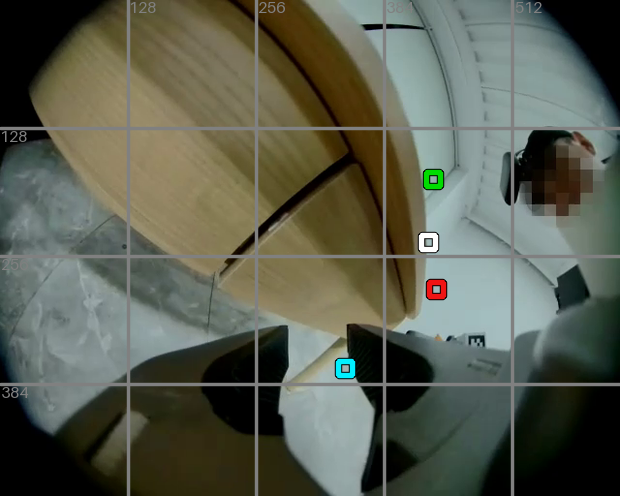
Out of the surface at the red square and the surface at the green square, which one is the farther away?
surface at the red square
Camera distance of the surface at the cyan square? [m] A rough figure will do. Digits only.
0.8
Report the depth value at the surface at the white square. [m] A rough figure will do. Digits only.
1.6
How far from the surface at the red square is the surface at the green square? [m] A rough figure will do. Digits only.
1.5
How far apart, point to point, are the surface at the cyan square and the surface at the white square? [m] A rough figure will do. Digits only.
1.7
